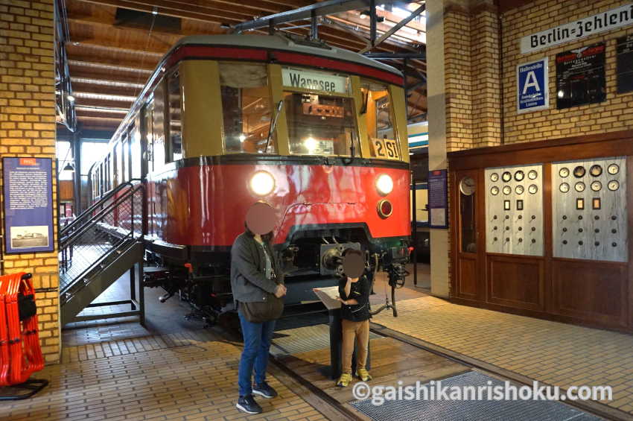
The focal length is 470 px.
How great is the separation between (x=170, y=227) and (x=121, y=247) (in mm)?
1648

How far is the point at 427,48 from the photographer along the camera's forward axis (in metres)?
7.54

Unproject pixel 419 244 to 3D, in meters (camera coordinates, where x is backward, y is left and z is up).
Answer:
(-11.84, -2.59, -0.86)

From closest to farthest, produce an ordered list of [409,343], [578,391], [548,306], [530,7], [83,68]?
[578,391], [409,343], [548,306], [530,7], [83,68]

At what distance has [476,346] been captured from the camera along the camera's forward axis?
488cm

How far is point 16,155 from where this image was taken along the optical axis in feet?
14.6

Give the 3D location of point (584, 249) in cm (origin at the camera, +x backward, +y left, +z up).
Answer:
(-558, -317, -47)

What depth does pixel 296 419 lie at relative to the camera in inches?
131

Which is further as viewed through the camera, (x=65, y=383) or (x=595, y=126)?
(x=595, y=126)

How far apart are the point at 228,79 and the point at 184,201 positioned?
132cm

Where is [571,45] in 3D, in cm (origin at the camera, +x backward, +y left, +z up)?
(-643, -348, 226)

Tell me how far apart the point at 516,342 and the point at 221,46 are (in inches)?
171

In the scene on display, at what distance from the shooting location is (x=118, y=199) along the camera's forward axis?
645cm

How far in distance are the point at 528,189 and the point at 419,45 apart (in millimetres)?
6324

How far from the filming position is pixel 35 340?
13.7ft

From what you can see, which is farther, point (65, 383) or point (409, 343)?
point (409, 343)

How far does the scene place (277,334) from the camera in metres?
5.57

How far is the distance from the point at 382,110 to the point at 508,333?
2.99 m

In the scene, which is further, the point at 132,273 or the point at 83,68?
the point at 83,68

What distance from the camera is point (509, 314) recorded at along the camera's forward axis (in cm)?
629

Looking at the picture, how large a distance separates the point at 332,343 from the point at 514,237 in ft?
11.4

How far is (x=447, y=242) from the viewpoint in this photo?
23.7 feet

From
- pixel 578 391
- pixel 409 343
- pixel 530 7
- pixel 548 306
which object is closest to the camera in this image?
pixel 578 391
